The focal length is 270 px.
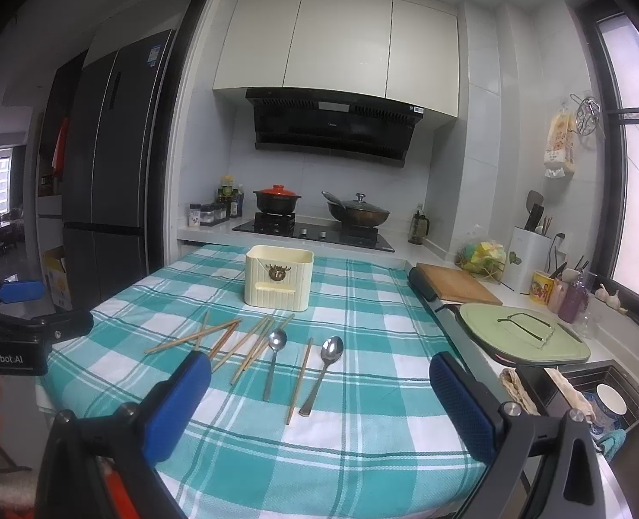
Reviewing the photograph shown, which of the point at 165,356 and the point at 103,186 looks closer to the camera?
the point at 165,356

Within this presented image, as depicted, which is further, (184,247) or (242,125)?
(242,125)

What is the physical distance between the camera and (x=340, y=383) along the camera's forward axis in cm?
40.5

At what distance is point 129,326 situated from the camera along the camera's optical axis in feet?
1.448

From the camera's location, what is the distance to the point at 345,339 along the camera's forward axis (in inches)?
21.36

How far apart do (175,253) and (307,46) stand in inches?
47.38

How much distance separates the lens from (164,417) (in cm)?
6.4

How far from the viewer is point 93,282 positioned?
1.145m

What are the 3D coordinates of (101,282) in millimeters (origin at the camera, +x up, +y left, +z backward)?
(-111, 1247, -1135)

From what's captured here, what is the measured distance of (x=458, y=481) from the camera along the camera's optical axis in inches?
8.34

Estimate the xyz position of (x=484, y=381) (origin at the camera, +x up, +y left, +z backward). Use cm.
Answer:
(-21.1, -29.4, -36.6)

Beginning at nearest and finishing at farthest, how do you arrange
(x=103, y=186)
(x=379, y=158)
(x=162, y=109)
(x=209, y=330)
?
(x=209, y=330) → (x=162, y=109) → (x=103, y=186) → (x=379, y=158)

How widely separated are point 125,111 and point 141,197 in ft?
1.608

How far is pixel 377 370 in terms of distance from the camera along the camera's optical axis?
446mm

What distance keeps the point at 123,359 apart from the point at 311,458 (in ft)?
1.158

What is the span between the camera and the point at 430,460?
249 millimetres

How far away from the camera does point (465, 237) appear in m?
1.095

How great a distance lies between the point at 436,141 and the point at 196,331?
5.128 ft

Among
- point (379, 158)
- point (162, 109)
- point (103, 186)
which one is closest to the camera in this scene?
point (162, 109)

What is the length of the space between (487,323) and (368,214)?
0.807 m

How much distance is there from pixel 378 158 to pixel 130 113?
139.0cm

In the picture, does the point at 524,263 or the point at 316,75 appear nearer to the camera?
the point at 524,263

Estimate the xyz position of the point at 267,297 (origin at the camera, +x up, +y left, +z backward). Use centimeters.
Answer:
(-9.2, 12.4, -62.5)
